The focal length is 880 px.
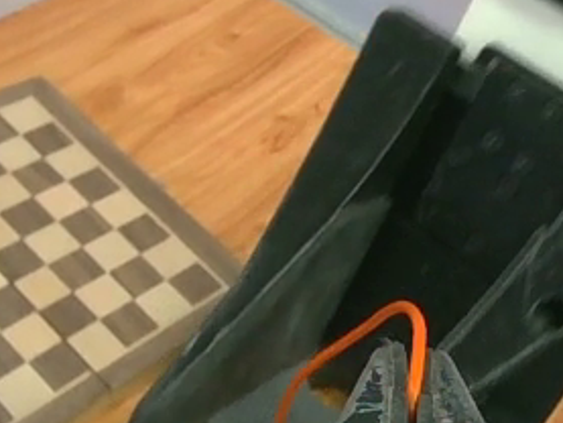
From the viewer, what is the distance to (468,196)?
22.4cm

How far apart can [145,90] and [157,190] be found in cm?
14.9

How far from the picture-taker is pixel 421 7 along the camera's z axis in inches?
37.93

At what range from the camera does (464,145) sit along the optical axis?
22.4 centimetres

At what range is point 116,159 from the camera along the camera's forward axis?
0.76 metres

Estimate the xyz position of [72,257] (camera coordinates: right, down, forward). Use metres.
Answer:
(-0.151, 0.035, 0.683)

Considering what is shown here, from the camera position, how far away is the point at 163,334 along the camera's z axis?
2.130 feet

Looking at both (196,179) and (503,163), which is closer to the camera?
(503,163)

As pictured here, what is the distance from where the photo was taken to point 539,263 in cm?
19.5

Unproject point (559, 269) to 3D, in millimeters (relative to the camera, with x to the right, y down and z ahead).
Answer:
(63, 13, 193)

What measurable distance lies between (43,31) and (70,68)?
0.06 m

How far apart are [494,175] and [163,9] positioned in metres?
0.76

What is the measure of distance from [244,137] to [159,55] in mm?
129

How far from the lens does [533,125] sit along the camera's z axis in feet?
0.70

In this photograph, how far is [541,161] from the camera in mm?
213

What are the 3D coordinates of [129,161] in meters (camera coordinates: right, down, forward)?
(-0.121, -0.040, 0.756)

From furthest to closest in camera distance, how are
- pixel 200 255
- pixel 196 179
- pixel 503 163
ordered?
pixel 196 179
pixel 200 255
pixel 503 163

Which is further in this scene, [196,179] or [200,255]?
[196,179]

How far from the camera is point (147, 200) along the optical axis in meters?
0.73

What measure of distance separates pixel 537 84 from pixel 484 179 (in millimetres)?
27

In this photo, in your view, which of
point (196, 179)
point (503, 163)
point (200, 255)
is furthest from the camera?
point (196, 179)

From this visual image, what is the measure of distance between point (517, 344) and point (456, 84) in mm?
71
